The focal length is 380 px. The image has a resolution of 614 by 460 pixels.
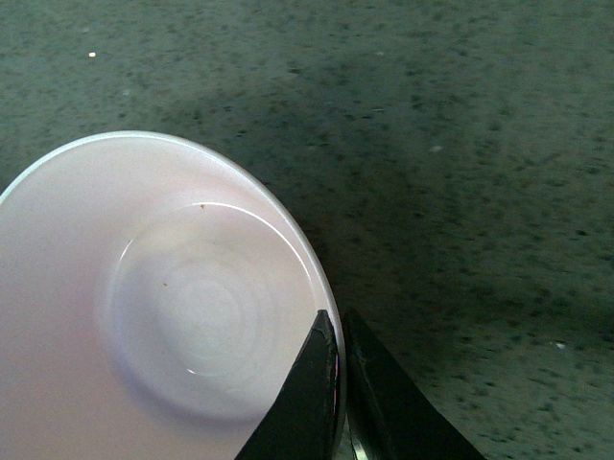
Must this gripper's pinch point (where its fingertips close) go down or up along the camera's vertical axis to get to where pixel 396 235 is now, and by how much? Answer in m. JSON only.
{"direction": "up", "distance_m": 0.022}

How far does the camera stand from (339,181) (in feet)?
0.469

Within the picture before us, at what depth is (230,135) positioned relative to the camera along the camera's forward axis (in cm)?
16.3

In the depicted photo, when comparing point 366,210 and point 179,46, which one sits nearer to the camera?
point 366,210

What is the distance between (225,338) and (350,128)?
9.0 cm

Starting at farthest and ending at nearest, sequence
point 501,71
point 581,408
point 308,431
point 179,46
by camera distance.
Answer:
point 179,46 → point 501,71 → point 581,408 → point 308,431

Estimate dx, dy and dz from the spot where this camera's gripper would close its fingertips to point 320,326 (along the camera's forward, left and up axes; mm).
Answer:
(-11, 5, 1)

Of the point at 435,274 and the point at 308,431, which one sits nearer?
the point at 308,431

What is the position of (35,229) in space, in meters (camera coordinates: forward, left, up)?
(0.125, 0.090, 0.002)

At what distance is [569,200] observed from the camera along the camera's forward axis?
0.116m

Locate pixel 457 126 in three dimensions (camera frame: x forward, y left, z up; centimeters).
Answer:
(13.1, -5.2, 3.7)

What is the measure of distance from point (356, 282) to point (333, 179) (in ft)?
0.129

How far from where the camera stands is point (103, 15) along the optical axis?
20.8 centimetres

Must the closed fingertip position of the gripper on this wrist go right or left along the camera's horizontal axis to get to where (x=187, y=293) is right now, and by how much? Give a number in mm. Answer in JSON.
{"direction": "left", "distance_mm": 52}

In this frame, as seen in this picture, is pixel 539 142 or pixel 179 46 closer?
pixel 539 142

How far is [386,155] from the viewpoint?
138 mm

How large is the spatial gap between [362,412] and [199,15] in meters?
0.186

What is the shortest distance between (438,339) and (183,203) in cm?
9.9

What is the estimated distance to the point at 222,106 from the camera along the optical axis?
167 millimetres

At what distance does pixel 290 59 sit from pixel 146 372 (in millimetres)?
138

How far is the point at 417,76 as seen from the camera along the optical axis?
138mm

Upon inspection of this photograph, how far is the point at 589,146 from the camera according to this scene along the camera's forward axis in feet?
0.381

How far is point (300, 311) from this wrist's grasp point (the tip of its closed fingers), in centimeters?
3.2

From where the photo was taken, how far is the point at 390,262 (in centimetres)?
13.2

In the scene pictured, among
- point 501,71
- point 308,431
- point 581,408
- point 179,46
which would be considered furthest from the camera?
point 179,46

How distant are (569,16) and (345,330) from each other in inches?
4.94

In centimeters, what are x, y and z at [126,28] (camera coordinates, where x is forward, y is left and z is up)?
(19.9, 9.5, 10.9)
